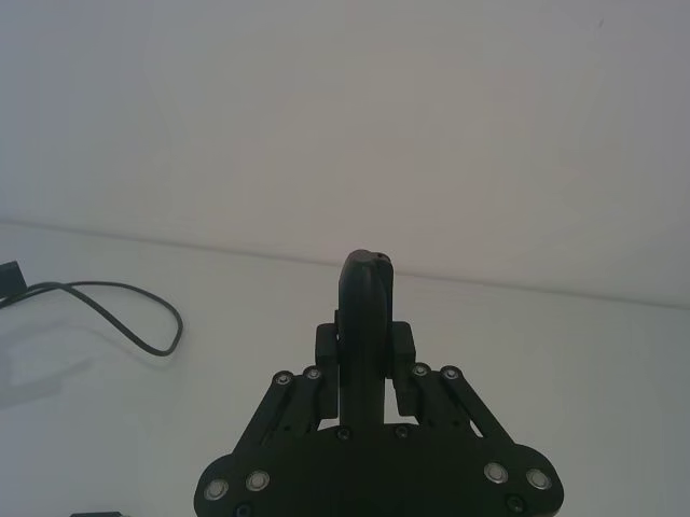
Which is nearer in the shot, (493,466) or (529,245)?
(493,466)

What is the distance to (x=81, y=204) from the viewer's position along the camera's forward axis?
2.014 ft

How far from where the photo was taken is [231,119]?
0.510 m

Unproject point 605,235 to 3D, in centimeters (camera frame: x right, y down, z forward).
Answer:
(29.4, -2.6, 47.8)

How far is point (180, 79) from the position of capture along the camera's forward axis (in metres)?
0.498

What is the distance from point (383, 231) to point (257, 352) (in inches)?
9.37

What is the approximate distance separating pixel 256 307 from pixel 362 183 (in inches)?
7.73

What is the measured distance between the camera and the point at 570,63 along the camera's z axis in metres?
0.415

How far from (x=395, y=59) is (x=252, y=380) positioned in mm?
349

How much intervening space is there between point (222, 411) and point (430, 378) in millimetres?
223

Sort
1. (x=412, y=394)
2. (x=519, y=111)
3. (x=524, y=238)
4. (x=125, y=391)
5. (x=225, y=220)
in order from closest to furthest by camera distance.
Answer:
(x=412, y=394)
(x=125, y=391)
(x=519, y=111)
(x=524, y=238)
(x=225, y=220)

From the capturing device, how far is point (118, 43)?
1.606 feet

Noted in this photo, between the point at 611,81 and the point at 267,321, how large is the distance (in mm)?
419

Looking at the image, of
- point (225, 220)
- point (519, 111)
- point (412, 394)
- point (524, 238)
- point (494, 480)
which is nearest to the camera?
point (494, 480)

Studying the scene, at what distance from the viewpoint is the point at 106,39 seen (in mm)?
489

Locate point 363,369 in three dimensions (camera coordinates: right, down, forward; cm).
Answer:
(0.6, 4.2, 15.8)

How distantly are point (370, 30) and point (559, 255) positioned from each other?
1.094 feet

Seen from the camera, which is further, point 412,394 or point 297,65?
point 297,65

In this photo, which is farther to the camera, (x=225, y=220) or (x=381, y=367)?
(x=225, y=220)

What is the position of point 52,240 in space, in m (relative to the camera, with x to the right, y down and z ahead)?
(-0.408, -0.025, 0.581)

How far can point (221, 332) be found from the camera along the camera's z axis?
0.414 m

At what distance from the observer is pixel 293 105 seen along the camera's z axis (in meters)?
0.487

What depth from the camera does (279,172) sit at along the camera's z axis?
533 mm
